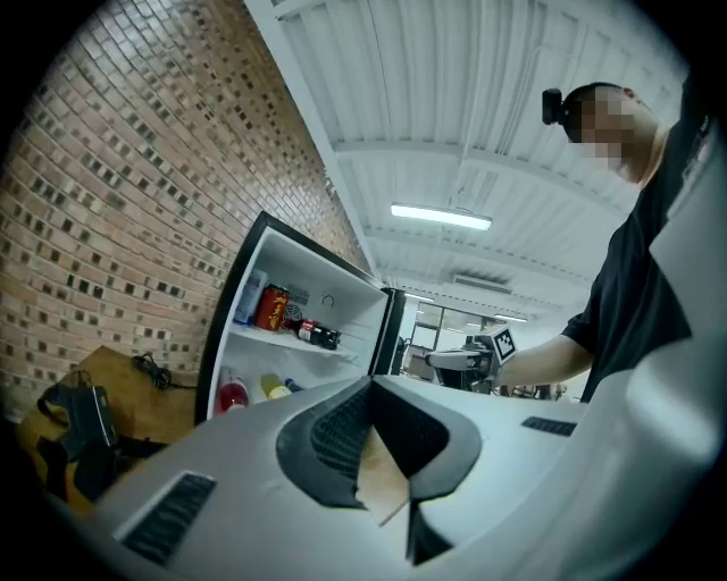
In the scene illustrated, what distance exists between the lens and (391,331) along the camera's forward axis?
0.535 metres

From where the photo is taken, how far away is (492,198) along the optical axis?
6.078 feet

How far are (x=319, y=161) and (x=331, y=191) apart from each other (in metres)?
0.404

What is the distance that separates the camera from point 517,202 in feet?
5.642

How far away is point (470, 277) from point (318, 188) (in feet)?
13.067

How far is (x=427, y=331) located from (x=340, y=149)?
466.3 cm

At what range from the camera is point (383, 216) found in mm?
3032

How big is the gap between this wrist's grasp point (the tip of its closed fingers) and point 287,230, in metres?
0.342

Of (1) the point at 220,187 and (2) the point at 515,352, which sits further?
(1) the point at 220,187

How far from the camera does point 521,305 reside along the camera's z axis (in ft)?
13.154

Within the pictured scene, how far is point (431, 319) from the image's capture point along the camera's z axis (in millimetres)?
4697

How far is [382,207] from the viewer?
280.5cm

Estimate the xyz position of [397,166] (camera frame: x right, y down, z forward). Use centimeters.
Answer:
(39.0, -156.8, 193.6)

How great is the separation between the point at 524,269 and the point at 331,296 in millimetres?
3957

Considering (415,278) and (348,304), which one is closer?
(348,304)

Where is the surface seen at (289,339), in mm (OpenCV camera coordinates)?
(-201, 137, 411)

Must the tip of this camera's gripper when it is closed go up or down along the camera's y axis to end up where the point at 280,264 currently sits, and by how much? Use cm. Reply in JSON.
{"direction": "up", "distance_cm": 12.1}

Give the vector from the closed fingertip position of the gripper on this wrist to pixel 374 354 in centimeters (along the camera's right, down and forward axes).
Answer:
(1.6, 16.4, 41.9)

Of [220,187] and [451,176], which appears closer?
[220,187]

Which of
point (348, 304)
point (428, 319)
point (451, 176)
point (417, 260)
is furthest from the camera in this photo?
point (428, 319)

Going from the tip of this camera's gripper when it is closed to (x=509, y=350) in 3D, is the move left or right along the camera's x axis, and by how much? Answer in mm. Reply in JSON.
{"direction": "right", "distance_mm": 293}

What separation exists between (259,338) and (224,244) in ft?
3.249

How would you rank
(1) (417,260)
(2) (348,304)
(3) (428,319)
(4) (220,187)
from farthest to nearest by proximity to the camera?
(3) (428,319), (1) (417,260), (4) (220,187), (2) (348,304)

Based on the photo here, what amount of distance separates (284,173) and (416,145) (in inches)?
55.24

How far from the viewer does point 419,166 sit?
6.032 ft

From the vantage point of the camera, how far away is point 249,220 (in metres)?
1.046

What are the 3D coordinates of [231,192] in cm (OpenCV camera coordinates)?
(-86.4, -60.6, 84.3)
